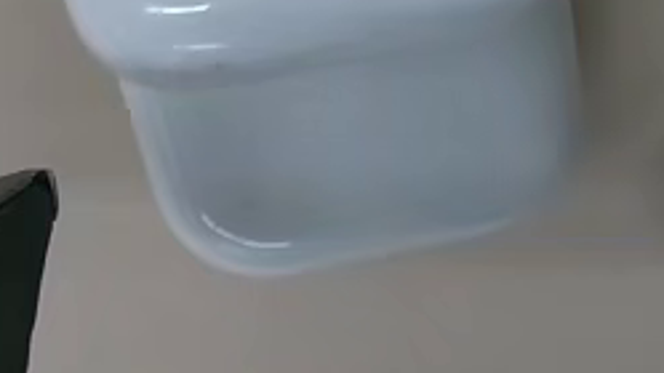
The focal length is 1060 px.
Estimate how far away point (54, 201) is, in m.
0.107
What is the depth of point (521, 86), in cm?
10.4
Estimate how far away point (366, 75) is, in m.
0.103
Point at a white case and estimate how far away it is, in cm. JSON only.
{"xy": [342, 59], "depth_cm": 9.7}
